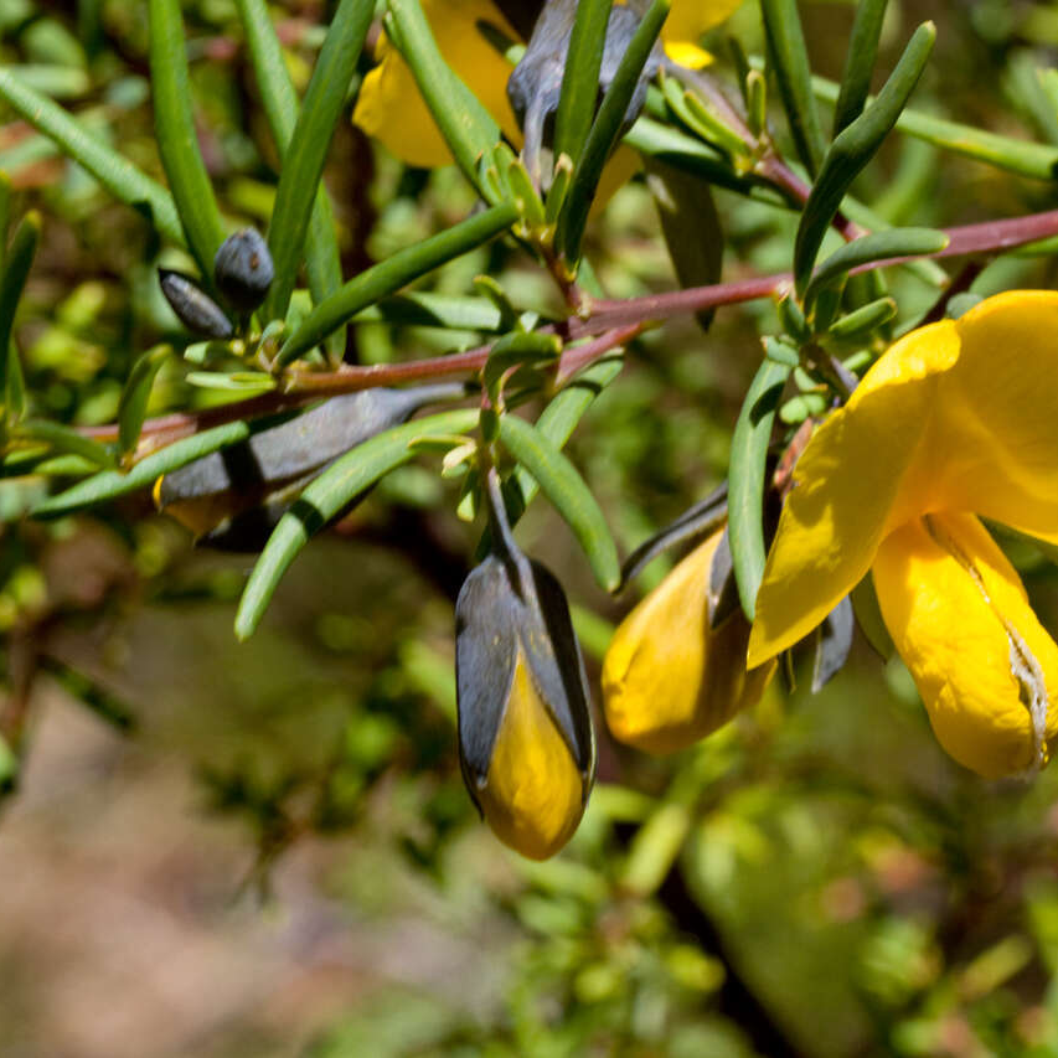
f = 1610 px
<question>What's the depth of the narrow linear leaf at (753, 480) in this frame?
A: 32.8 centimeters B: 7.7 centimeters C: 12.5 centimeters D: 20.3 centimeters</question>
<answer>B: 7.7 centimeters</answer>
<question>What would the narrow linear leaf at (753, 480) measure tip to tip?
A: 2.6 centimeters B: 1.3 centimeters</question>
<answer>B: 1.3 centimeters</answer>
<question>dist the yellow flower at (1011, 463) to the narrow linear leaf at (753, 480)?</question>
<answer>1.3 centimeters</answer>
